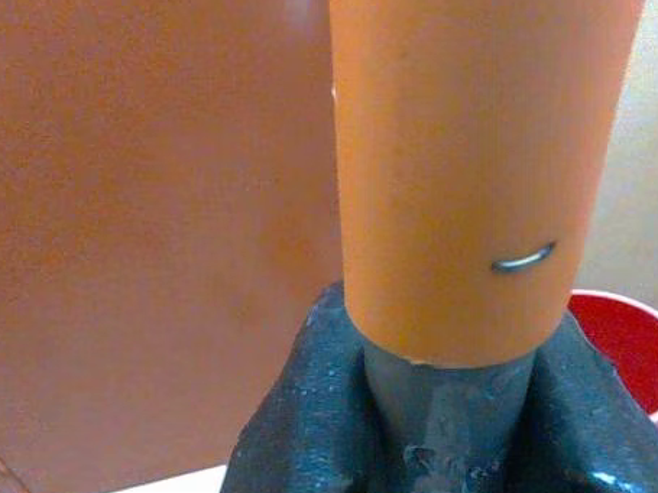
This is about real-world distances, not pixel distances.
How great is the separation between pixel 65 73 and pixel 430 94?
727mm

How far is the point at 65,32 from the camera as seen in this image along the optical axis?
67.1 centimetres

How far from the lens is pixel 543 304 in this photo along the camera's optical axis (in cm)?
5.6

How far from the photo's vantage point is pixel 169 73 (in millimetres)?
700

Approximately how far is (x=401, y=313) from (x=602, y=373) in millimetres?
26

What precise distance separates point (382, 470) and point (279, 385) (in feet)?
0.05

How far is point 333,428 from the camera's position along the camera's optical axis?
60mm

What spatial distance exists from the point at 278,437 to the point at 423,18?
1.65 inches

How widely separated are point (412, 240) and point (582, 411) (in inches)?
1.05

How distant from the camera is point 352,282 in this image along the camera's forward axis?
0.202ft

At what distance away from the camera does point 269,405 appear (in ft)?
0.21

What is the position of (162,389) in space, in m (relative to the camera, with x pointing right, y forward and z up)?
(-0.255, 0.921, -0.222)

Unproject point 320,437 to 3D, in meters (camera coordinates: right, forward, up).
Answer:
(-0.001, 0.059, -0.019)

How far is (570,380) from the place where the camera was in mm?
63

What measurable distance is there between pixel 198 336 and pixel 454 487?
0.84 m

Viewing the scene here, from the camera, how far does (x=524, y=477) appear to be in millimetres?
67

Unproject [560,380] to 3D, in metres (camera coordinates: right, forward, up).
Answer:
(0.026, 0.063, -0.015)

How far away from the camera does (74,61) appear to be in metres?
0.69
